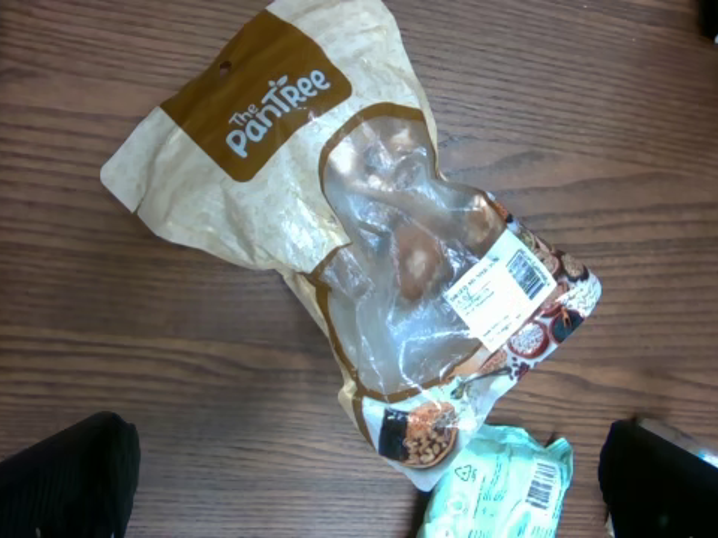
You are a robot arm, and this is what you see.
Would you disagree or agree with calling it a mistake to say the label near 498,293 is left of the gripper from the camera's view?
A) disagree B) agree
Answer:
B
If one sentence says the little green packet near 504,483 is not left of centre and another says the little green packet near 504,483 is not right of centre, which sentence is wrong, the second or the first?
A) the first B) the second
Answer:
B
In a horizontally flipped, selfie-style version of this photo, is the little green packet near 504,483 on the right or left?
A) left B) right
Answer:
A
